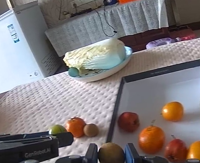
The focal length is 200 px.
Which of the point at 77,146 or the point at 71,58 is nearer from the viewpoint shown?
the point at 77,146

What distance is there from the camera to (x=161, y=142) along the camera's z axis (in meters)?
0.250

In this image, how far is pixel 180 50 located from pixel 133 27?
4.355 ft

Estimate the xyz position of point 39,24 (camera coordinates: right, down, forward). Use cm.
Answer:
(-66.8, -63.5, 210.6)

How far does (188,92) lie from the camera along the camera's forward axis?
35.3 cm

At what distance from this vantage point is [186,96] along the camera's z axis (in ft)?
1.130

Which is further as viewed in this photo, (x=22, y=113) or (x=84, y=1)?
(x=84, y=1)

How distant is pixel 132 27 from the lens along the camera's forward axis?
1.799 metres

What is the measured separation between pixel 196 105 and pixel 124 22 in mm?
1588

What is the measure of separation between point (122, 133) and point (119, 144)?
23 millimetres

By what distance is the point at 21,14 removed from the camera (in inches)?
71.24

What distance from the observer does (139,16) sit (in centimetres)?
172.4

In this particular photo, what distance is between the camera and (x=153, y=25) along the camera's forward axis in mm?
1749

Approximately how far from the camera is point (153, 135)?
0.253 meters

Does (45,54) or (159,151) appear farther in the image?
(45,54)

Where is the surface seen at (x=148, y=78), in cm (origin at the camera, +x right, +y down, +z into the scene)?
(10.0, -0.7, 40.8)

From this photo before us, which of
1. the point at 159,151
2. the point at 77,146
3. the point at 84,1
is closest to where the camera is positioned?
the point at 159,151

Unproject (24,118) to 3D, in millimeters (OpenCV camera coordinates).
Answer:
(-205, 98, 512)

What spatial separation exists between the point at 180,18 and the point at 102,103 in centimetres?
194.7

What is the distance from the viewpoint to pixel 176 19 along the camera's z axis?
2027 mm

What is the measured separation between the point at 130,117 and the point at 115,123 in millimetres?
27

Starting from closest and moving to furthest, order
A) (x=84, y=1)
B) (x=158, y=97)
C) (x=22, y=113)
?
1. (x=158, y=97)
2. (x=22, y=113)
3. (x=84, y=1)

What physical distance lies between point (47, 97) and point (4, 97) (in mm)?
274
